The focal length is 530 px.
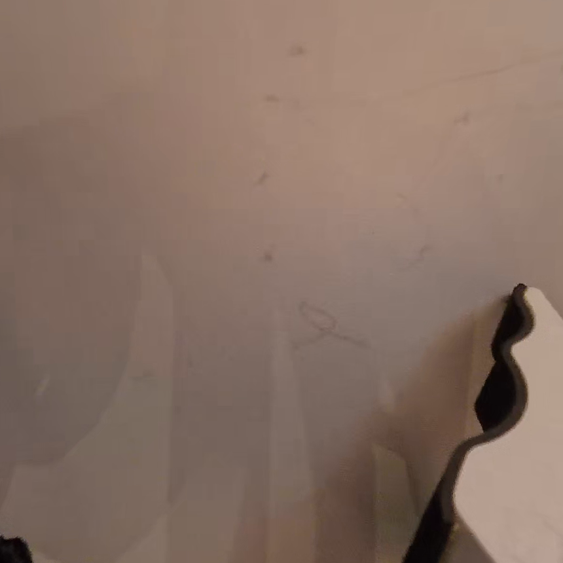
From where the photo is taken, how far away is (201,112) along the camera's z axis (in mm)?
149

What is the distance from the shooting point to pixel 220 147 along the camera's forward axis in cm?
14.7

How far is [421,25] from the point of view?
0.165 meters

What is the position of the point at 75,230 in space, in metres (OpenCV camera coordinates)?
(-0.057, -0.014, 0.136)

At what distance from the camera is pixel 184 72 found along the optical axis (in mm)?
151

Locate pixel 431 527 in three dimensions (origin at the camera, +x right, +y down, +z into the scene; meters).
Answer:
(0.020, 0.035, 0.076)

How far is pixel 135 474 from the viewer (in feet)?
0.411

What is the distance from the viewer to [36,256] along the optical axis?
0.133m

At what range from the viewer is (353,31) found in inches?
6.34

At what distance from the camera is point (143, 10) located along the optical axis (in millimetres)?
152

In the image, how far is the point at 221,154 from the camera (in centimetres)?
14.7
